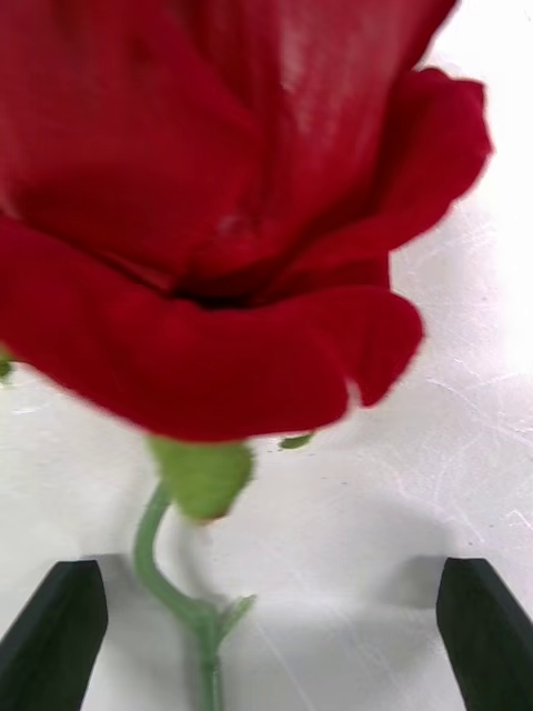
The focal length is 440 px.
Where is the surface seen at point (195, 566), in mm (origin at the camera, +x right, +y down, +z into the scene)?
(-16, 50, 104)

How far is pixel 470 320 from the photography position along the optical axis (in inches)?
3.75

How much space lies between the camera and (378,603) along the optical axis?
10.4 cm

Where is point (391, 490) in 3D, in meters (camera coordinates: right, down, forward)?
(0.030, 0.031, 0.101)

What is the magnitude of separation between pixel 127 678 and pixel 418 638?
73mm

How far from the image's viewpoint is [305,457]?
0.100 m

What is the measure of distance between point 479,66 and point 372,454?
85 millimetres

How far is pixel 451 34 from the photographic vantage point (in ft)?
0.289

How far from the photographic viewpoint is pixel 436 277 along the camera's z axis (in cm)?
9.4

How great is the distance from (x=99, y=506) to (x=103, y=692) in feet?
0.165

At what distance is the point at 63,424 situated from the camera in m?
0.101

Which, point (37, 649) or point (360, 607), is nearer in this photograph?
point (37, 649)

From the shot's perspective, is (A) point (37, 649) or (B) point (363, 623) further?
(B) point (363, 623)

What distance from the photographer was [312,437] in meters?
0.099

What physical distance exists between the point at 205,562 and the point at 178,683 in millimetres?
34

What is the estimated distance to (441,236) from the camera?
0.093 meters

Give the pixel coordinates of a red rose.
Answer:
(212, 212)
